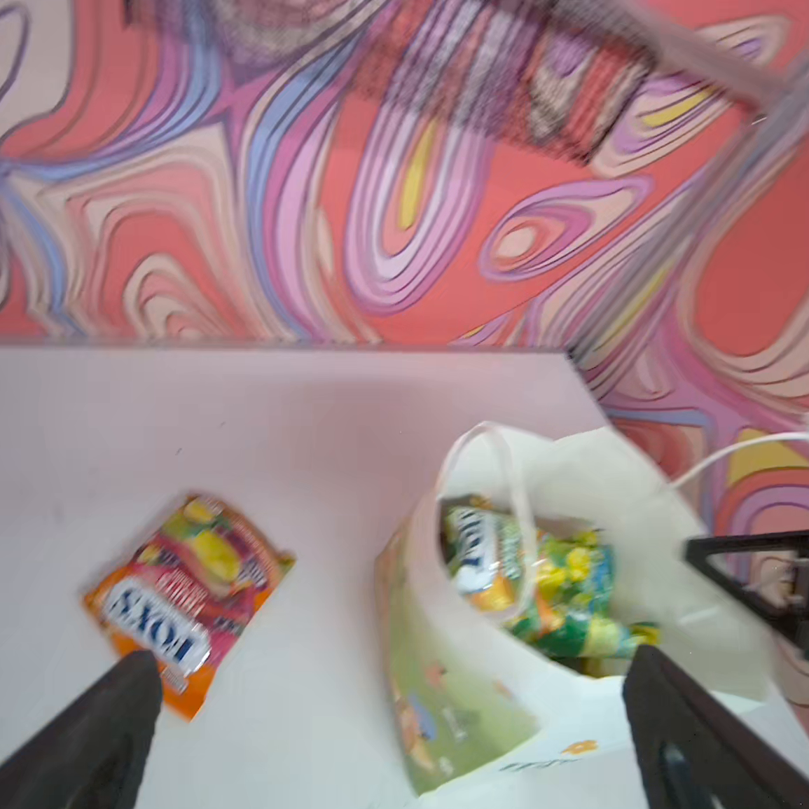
**need to line the fingers up with the orange packet, which way, left or right?**
left

**Is the orange packet beyond where the jaws end up after a 97 millimetres advance along their pointing direction? True or false?**
True

**Right or left: which way to slide the gripper toward the bag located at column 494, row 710?**
right

**By how much should the gripper move forward to bring its tips level with the bag? In millimeters, please. Leave out the unit.**
123

